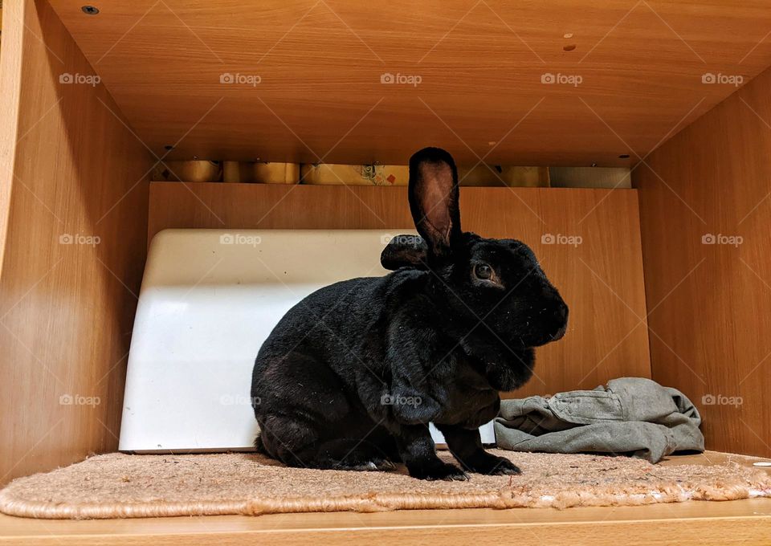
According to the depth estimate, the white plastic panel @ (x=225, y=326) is 124.5 cm from the camera.
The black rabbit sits 96.2 cm from the camera.
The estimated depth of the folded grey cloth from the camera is 118.6 cm.
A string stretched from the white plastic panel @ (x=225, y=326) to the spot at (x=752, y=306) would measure 64.5 cm.
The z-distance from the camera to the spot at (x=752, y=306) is 115.8 cm.
